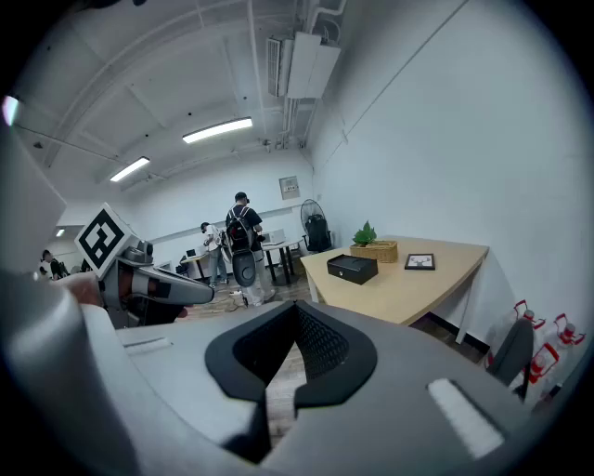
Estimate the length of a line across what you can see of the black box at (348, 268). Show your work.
Real span: about 26.4 cm
Endpoints: (327, 265), (377, 273)
Span in pixels = sqrt((377 - 327)^2 + (273 - 265)^2) = 51 px
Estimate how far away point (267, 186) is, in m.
3.349
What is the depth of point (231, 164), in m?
3.194
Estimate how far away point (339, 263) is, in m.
0.732
